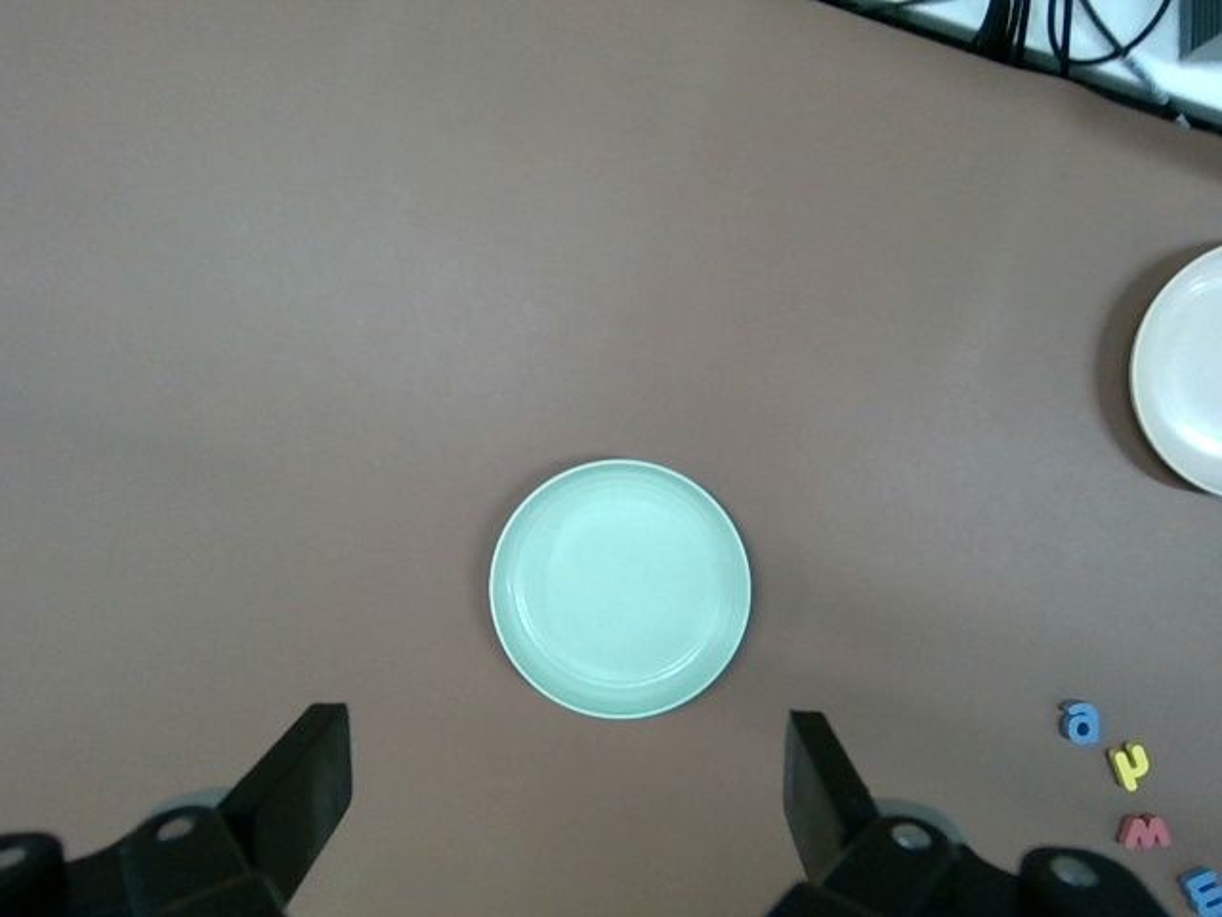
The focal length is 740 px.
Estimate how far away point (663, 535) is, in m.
0.58
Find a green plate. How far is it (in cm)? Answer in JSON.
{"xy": [621, 574], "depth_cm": 58.7}
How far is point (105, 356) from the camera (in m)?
0.58
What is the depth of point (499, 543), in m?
0.56
